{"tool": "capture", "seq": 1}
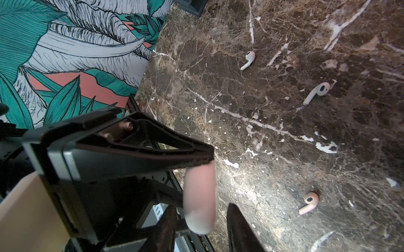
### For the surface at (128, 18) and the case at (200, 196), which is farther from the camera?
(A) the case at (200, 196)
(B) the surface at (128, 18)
B

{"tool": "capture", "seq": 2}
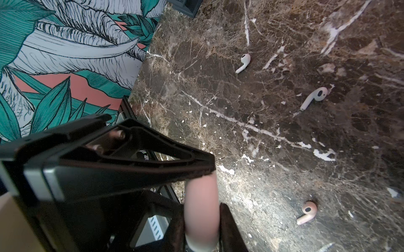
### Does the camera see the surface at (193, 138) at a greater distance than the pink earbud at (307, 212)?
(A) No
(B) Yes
B

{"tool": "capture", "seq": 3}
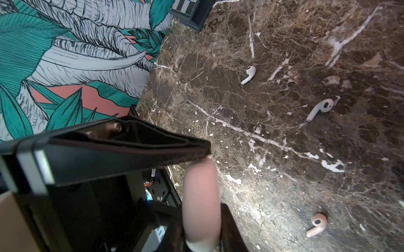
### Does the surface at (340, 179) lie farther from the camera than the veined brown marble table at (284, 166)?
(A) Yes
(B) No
B

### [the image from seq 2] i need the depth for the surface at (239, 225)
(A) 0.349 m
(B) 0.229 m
B

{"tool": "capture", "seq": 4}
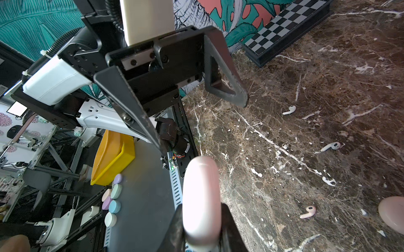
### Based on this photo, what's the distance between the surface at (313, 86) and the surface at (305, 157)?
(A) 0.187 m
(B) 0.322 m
A

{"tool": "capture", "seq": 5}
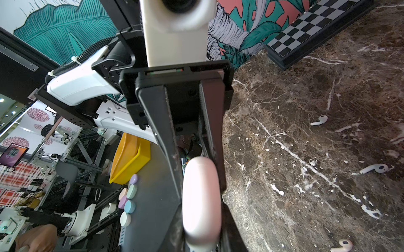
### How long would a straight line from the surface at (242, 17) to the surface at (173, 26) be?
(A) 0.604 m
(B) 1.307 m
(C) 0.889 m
A

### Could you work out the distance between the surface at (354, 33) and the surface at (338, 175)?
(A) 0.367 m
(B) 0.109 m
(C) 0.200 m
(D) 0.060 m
A

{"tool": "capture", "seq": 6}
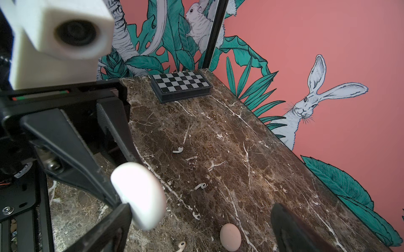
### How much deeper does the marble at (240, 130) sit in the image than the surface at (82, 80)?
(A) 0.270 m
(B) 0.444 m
B

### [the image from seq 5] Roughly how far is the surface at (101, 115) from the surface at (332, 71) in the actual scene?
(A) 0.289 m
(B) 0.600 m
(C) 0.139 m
B

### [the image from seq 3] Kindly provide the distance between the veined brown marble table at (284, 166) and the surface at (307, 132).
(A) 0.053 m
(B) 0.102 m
A

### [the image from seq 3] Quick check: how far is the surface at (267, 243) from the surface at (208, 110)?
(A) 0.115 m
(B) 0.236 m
B

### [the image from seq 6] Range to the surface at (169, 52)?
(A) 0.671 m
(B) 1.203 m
A

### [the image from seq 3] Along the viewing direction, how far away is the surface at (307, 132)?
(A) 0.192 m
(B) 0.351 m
A

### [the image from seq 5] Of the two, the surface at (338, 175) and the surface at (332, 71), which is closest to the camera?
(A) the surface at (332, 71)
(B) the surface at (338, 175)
B

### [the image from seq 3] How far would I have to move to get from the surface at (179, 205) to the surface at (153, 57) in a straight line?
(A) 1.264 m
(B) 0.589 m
B

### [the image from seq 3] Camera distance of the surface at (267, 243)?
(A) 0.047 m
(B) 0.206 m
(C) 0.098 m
B

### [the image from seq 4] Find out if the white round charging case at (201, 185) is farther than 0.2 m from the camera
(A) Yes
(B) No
B

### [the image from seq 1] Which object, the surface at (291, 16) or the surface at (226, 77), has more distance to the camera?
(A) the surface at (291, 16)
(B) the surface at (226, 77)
B

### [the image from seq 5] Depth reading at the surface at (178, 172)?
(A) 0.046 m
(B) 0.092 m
B

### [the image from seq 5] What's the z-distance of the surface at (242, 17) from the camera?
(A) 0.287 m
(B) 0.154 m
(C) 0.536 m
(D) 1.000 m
C

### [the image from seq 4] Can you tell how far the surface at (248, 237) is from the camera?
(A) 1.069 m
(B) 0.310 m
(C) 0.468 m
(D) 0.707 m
B

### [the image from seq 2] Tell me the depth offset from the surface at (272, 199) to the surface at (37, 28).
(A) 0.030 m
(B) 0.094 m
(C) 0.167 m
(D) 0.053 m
C

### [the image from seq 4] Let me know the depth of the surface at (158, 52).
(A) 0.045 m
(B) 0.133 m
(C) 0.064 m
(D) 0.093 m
B

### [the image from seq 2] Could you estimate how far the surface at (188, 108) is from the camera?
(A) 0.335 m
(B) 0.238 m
A

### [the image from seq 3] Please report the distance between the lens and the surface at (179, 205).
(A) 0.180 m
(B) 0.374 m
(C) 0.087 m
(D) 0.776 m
C

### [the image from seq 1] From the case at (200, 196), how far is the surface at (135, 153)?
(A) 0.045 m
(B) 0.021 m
A

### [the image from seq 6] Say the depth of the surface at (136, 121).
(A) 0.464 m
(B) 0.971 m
A

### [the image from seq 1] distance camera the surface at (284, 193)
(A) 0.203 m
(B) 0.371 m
A

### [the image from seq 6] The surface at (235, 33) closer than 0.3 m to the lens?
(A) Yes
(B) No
B

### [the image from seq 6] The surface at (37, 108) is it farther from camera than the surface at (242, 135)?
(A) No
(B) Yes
A

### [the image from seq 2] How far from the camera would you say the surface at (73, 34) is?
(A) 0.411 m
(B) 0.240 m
A

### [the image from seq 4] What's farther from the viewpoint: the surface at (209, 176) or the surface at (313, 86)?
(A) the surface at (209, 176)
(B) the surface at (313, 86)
B

